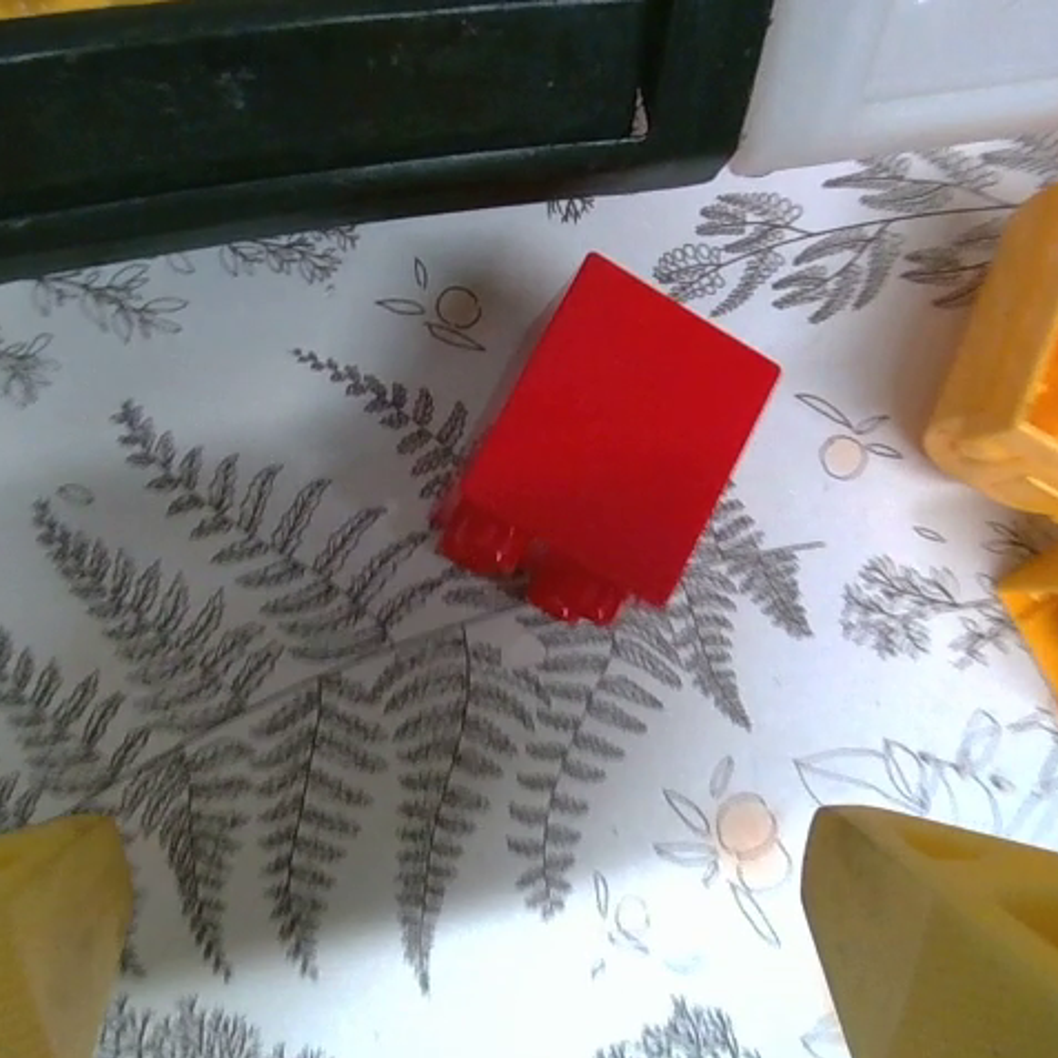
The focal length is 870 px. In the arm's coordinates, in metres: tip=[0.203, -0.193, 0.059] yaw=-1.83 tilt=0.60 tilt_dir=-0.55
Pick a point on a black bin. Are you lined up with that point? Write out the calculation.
Black bin: pixel (267, 112)
Spot straight below the gripper: (412, 782)
Error right in the image ~ -0.023 m
Error up in the image ~ 0.085 m
Image right, in the arm's axes = (cos(yaw), sin(yaw)) = (cos(-1.83), sin(-1.83)) = (-0.256, -0.967)
Image up, in the arm's axes = (-sin(yaw), cos(yaw)) = (0.967, -0.256)
Move = error right * image right + error up * image up = -0.023 * (-0.256, -0.967) + 0.085 * (0.967, -0.256) = (0.088, 0.000) m
Goal = tip + move = (0.203, -0.193) + (0.088, 0.000) = (0.291, -0.193) m
Distance to move = sqrt(0.088**2 + 0.000**2) = 0.088 m
Lined up (within 0.02 m)? 0.088 >= 0.02, so no
